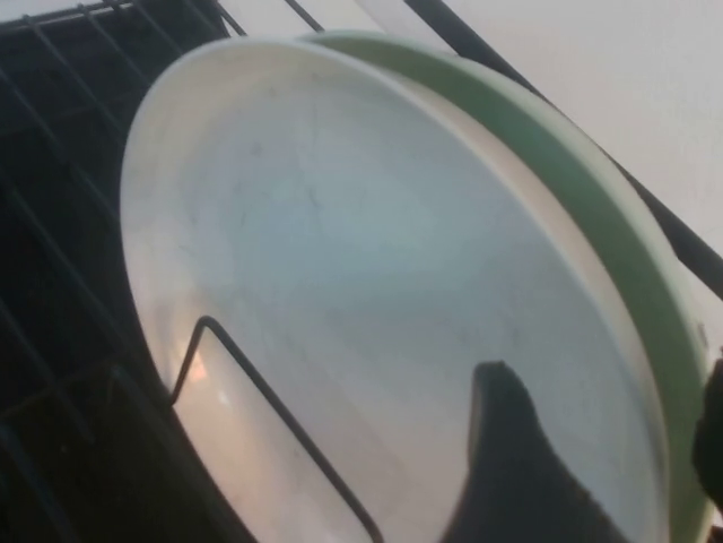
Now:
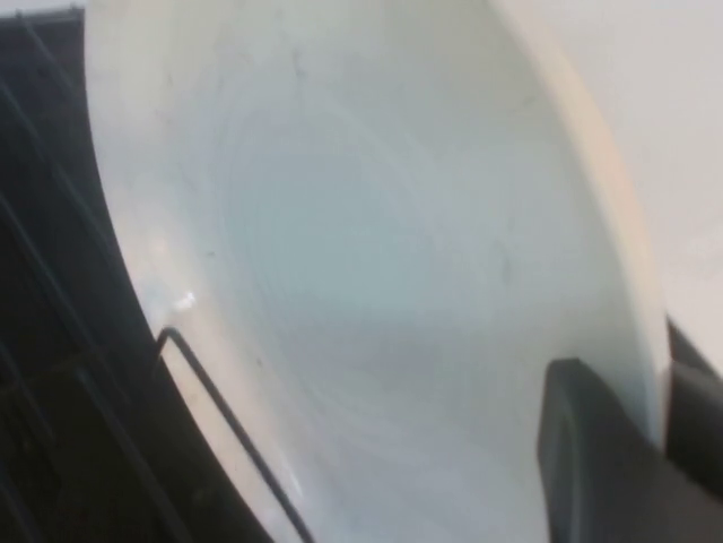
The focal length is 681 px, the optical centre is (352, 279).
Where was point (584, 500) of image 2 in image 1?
on the gripper
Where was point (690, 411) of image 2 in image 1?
on the gripper
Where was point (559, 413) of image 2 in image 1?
on the gripper
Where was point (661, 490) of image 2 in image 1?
on the gripper
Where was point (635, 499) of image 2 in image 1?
on the gripper
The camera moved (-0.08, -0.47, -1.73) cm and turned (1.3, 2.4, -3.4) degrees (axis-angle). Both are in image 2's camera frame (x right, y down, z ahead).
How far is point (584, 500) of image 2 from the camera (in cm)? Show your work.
In image 1: it moves with the camera, so can't triangulate
Estimated depth ≈ 7.2 cm
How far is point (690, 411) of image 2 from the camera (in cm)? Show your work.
In image 1: it moves with the camera, so can't triangulate
Estimated depth ≈ 10.0 cm
